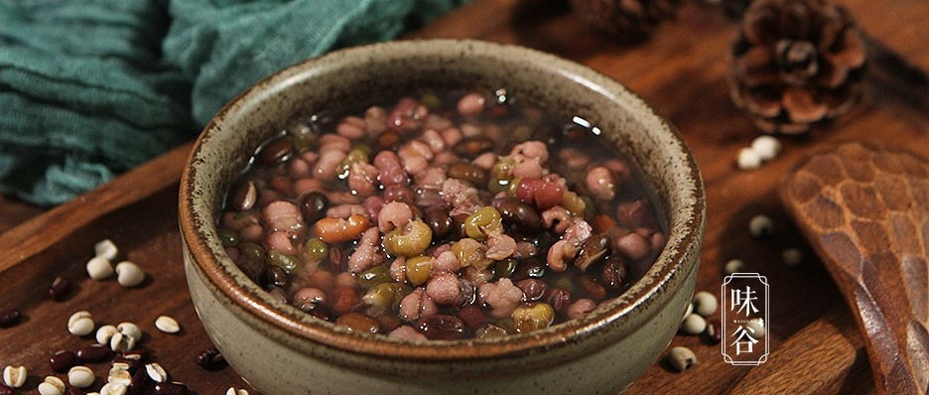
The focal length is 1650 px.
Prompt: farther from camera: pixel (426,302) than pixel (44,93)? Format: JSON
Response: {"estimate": false}

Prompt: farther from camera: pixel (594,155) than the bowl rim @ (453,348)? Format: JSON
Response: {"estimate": true}

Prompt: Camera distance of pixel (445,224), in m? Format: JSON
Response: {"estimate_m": 0.448}

